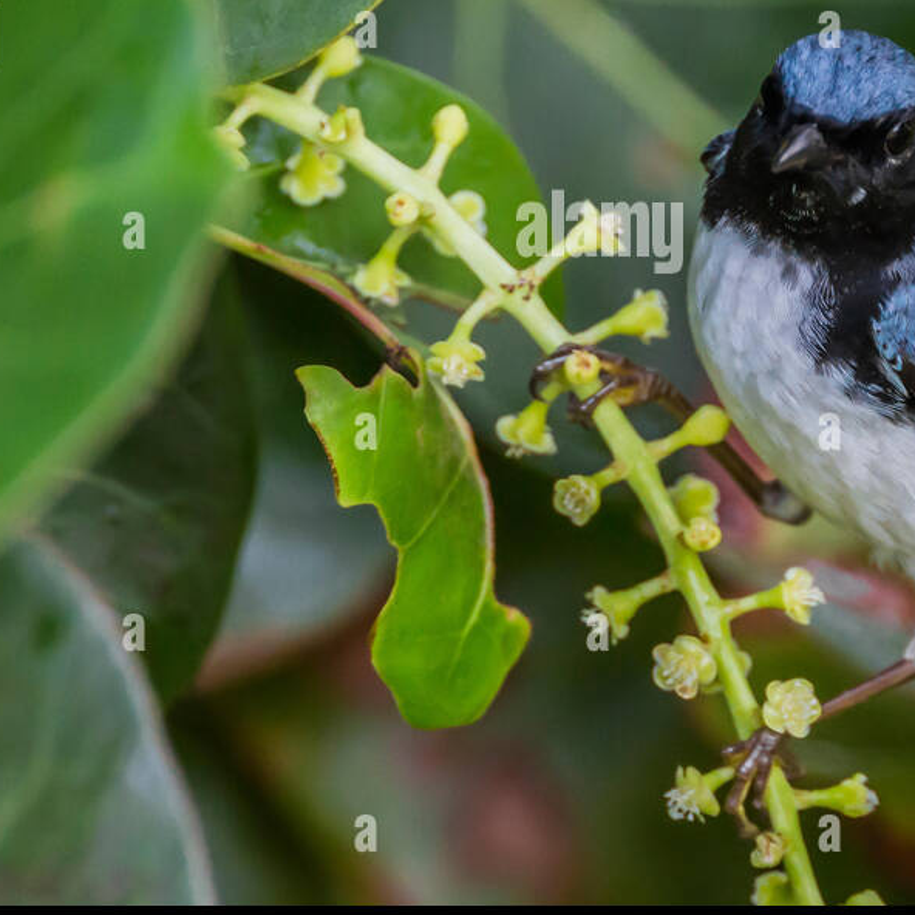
Operator: What's the distance to the flower stalk from the camera position? Round it.
Robot: About 29 centimetres from the camera.
Operator: What's the camera depth reading for the green stem near 605,422? Round it.
Robot: It's roughly 28 centimetres from the lens.
Operator: Which one is more in the foreground, the spot at pixel 462,571 or the spot at pixel 833,248?
Robot: Going with the spot at pixel 462,571.
Operator: Looking at this photo, what's the depth of the spot at pixel 48,806? Round it.
Robot: 27 centimetres or so.
Operator: Range to the spot at pixel 223,755? Round it.
Robot: Somewhere near 39 centimetres.
Operator: I need the actual distance from the green stem near 605,422 to the flower stalk near 532,433, not the on-screen one. Round it.
Robot: About 1 centimetre.
